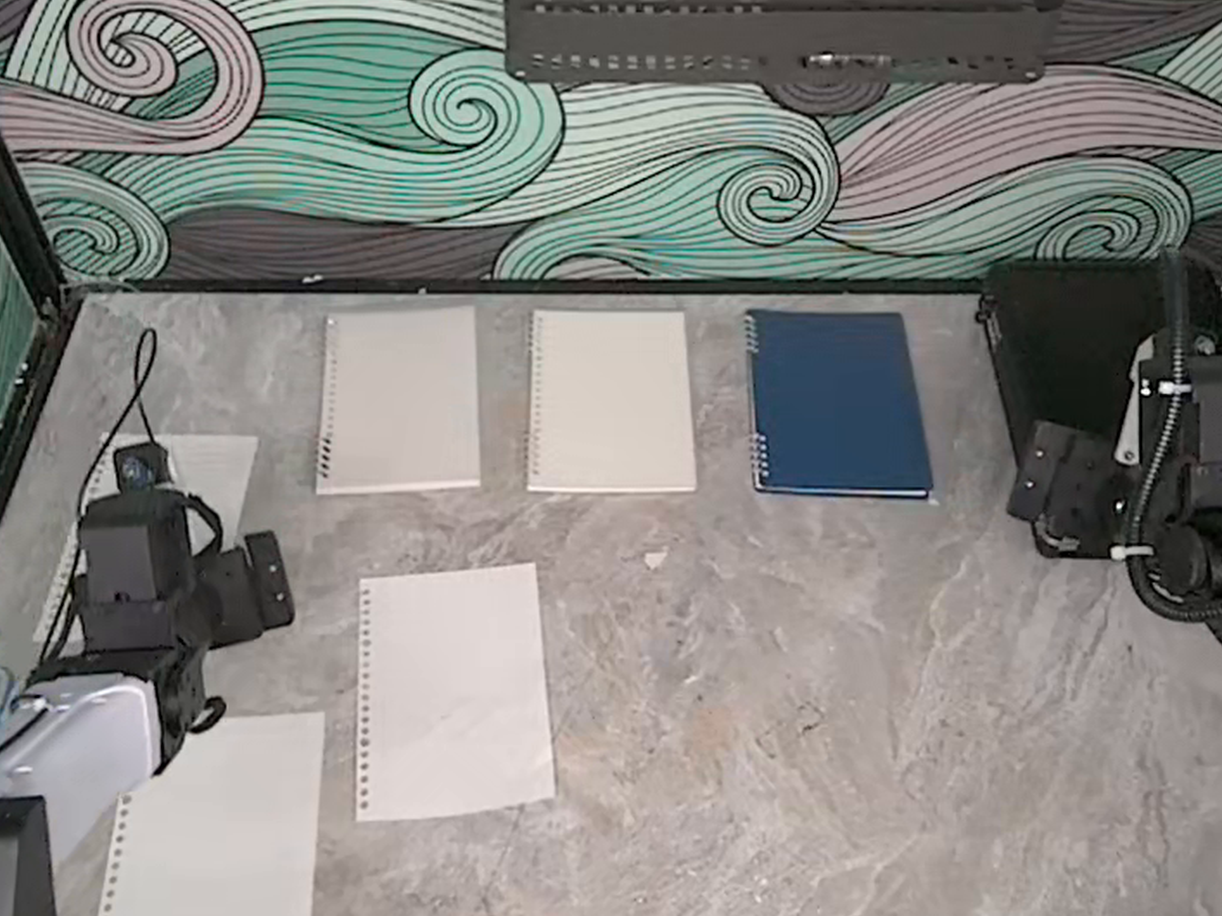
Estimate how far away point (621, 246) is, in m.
1.244
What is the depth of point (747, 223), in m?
1.232
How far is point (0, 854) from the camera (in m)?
0.454
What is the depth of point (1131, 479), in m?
0.752
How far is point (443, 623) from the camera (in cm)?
100.1
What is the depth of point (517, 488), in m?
1.077
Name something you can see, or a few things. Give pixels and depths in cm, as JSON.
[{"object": "near open spiral notebook", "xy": [609, 391], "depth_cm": 115.1}]
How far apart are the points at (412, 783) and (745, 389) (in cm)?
46.2
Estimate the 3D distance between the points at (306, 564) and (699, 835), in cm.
38.4
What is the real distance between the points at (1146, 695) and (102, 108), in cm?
99.9
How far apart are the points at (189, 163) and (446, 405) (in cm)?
32.9
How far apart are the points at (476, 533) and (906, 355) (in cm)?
43.7
